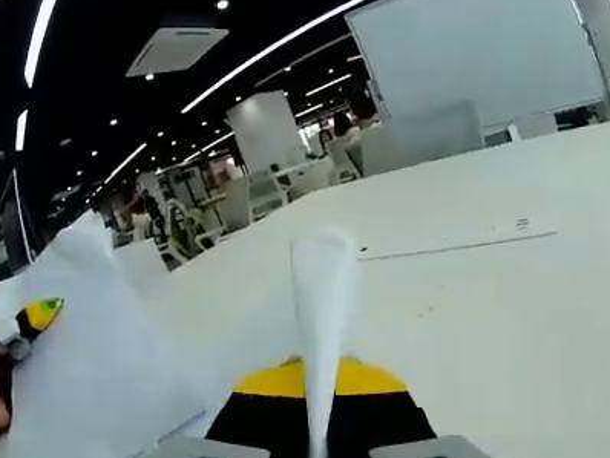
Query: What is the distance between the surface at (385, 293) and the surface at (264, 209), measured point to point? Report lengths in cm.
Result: 322.6 cm.
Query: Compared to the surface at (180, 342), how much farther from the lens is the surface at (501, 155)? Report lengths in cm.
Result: 28.1 cm.
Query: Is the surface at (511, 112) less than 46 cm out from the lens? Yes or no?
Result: No.
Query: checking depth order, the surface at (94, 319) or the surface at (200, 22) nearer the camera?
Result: The surface at (94, 319).
